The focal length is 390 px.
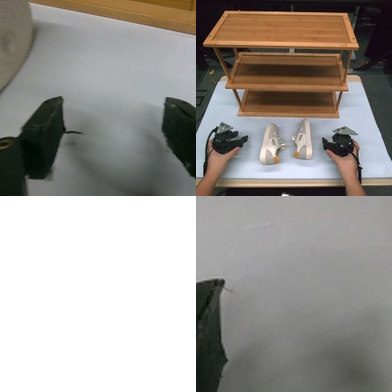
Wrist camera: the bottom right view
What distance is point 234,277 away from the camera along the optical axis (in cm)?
15.5

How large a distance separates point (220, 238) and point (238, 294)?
2.7 centimetres

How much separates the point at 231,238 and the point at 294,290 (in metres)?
0.04

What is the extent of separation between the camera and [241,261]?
158 mm

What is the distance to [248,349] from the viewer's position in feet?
0.47

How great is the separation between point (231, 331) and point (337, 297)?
45mm

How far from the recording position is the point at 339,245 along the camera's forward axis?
16.9 cm

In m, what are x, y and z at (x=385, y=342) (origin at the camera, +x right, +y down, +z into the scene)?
(0.035, 0.019, 0.152)

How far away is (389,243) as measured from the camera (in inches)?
6.85

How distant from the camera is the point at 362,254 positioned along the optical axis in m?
0.17

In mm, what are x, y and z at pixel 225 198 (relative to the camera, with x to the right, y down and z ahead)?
(-30, -42, 171)

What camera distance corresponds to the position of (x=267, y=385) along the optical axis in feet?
0.45

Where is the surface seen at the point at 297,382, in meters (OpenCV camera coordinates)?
(0.001, 0.031, 0.140)

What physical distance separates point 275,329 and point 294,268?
2.8 centimetres

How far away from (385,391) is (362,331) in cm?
2.4

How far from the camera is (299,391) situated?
138mm

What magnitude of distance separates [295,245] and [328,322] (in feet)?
0.12

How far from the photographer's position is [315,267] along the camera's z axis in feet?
0.53
